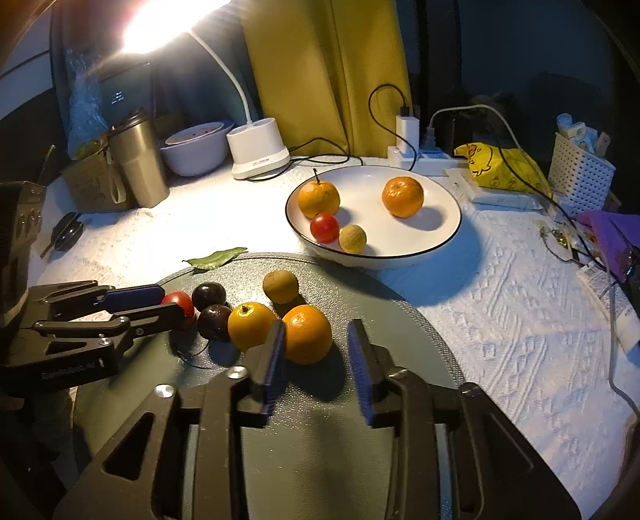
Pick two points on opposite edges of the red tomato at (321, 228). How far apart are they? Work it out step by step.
Actual span ≈ 2.6 cm
Opposite edges: (310, 228), (339, 228)
Span in pixels = 339 - 310 = 29 px
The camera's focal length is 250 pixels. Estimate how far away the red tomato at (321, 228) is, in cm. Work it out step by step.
Depth = focal length * actual span / span in pixels = 250 * 2.6 / 29 = 22.4 cm
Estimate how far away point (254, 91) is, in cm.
36.9
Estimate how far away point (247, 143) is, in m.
0.377
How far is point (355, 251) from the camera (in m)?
0.204
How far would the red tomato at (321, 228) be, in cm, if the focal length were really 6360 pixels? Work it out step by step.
Depth = focal length * actual span / span in pixels = 6360 * 2.6 / 29 = 570.2 cm
